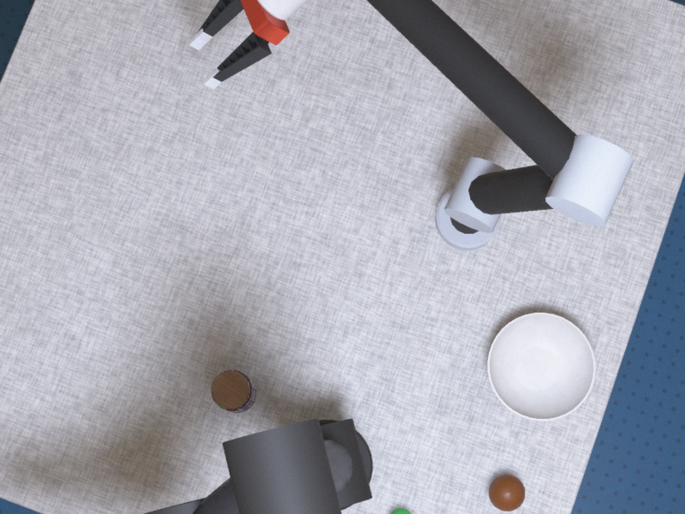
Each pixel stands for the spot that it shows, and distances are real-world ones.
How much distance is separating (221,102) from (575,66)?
58.6 cm

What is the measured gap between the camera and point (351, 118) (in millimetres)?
2076

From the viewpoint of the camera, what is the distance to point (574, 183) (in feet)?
4.924

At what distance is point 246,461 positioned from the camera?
1350mm

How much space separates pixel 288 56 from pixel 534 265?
0.527 m

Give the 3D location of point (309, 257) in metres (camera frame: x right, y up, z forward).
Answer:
(-0.053, -0.001, 2.042)

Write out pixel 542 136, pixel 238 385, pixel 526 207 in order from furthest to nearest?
pixel 238 385 → pixel 526 207 → pixel 542 136

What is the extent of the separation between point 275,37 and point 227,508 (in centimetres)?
72.0

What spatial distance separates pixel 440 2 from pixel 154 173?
1.803 ft

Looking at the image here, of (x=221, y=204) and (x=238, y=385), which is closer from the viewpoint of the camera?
(x=238, y=385)

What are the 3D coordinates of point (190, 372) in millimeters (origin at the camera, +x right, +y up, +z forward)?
(-241, -182, 2013)

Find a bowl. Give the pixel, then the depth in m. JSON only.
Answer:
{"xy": [541, 367], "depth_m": 2.013}

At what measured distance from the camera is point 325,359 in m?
2.017

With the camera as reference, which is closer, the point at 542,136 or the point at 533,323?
the point at 542,136

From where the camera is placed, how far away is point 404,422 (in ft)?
6.572

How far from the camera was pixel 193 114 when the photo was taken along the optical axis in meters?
2.076

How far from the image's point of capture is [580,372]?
199.2cm

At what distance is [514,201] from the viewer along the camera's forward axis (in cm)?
168.6
